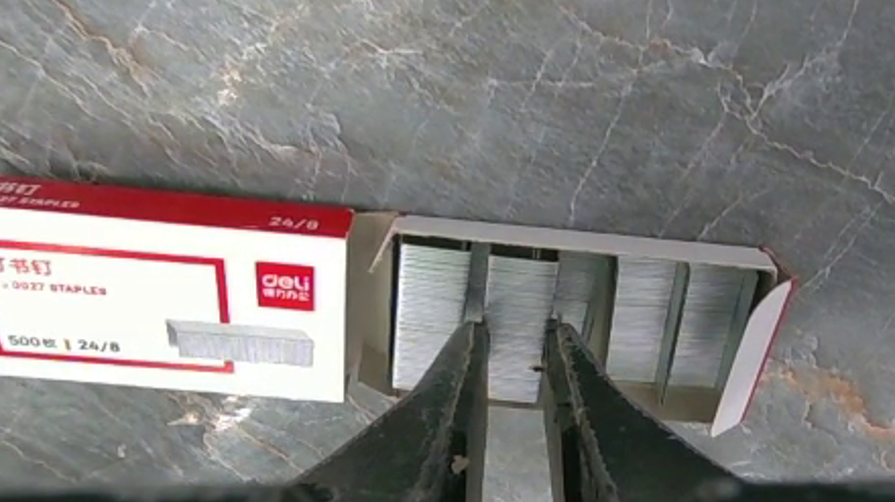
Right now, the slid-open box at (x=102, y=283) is 7.3 cm from the gripper tips.
